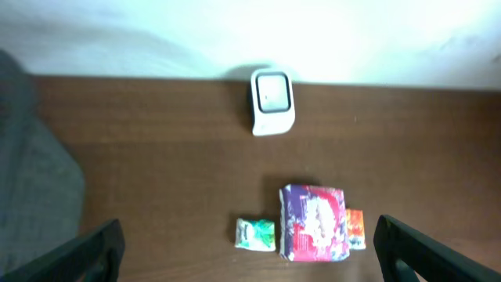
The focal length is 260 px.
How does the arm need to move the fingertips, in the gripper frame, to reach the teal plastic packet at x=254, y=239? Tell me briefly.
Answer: Head 0.6 cm to the right, 28.9 cm down and 26.4 cm forward.
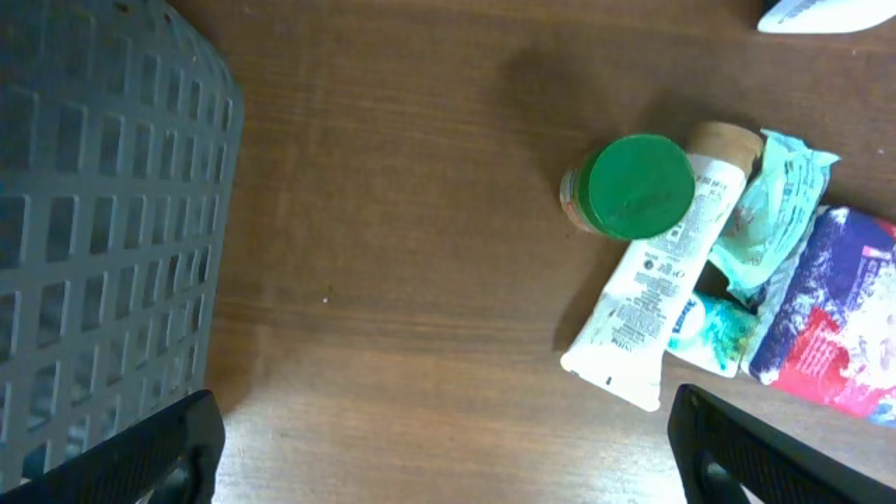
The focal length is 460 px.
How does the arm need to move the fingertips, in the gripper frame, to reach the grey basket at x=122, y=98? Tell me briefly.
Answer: Head 15.3 cm to the left, 4.4 cm up and 15.1 cm forward.
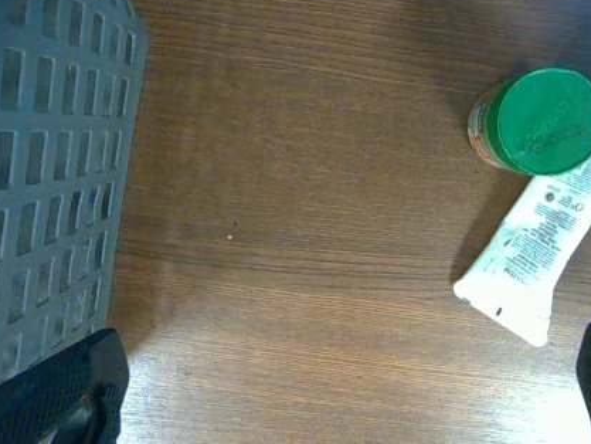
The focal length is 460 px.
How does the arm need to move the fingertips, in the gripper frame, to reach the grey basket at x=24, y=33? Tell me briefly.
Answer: Head 14.7 cm to the left, 4.5 cm up and 14.2 cm forward.
